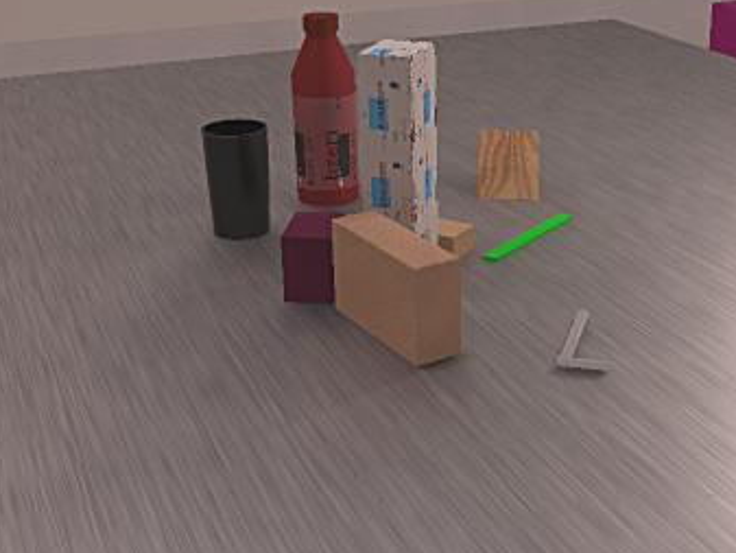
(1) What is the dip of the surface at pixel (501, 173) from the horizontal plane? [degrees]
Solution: 31
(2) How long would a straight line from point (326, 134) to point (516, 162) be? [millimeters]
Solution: 179
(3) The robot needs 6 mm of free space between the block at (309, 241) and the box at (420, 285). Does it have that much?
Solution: Yes.
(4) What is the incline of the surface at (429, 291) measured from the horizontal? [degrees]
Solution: 90
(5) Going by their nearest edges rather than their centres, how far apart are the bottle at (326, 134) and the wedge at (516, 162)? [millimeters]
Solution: 105
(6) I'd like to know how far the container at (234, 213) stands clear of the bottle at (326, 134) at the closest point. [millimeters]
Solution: 52
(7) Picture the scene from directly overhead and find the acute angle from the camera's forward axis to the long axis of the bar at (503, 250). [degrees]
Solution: 40
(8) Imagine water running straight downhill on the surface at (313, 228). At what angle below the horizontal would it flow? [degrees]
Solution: 2
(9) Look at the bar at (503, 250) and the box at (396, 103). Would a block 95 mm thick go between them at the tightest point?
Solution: No.
